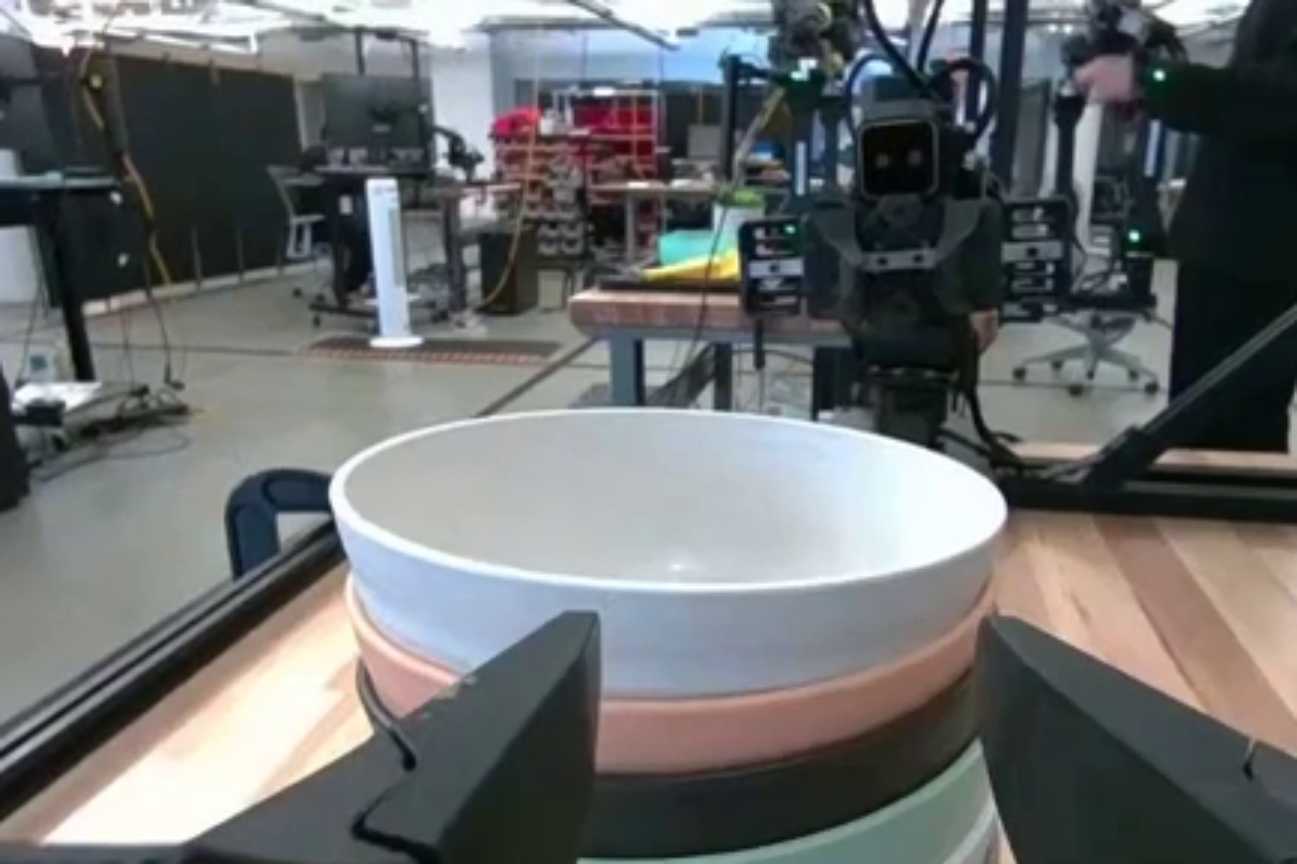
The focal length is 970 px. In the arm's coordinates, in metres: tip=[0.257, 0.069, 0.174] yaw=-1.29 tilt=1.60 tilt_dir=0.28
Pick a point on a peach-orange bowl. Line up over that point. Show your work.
Peach-orange bowl: pixel (754, 727)
Going straight down, the gripper lands: below the image
Offset right in the image ≈ -0.004 m
Offset up in the image ≈ 0.049 m
Image right, in the arm's axes = (cos(yaw), sin(yaw)) = (cos(-1.29), sin(-1.29)) = (0.277, -0.961)
Image up, in the arm's axes = (-sin(yaw), cos(yaw)) = (0.961, 0.277)
Move = offset right × image right + offset up × image up = -0.004 × (0.277, -0.961) + 0.049 × (0.961, 0.277) = (0.046, 0.017) m
Goal = tip + move = (0.257, 0.069) + (0.046, 0.017) = (0.303, 0.086) m
Distance to move = √(0.046² + 0.017²) = 0.049 m
Lined up already (within 0.02 m)? 0.049 ≥ 0.02, so no
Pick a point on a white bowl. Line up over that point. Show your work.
White bowl: pixel (766, 545)
Going straight down, the gripper lands: below the image
Offset right in the image ≈ 0.003 m
Offset up in the image ≈ 0.172 m
Image right, in the arm's axes = (cos(yaw), sin(yaw)) = (cos(-1.29), sin(-1.29)) = (0.277, -0.961)
Image up, in the arm's axes = (-sin(yaw), cos(yaw)) = (0.961, 0.277)
Move = offset right × image right + offset up × image up = 0.003 × (0.277, -0.961) + 0.172 × (0.961, 0.277) = (0.166, 0.045) m
Goal = tip + move = (0.257, 0.069) + (0.166, 0.045) = (0.423, 0.114) m
Distance to move = √(0.166² + 0.045²) = 0.172 m
Lined up already (within 0.02 m)? 0.172 ≥ 0.02, so no
